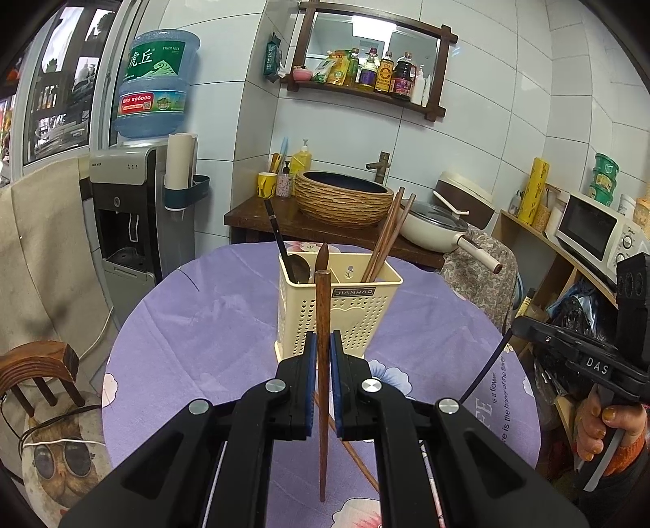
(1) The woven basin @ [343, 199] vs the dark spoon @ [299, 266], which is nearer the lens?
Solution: the dark spoon
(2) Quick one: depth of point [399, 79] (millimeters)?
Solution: 782 mm
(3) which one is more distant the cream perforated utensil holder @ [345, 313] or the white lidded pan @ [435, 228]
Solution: the white lidded pan
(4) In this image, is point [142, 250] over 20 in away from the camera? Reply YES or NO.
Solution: YES
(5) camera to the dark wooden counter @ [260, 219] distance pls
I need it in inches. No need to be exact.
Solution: 32 in
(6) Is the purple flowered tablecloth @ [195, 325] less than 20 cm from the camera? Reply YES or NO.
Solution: NO
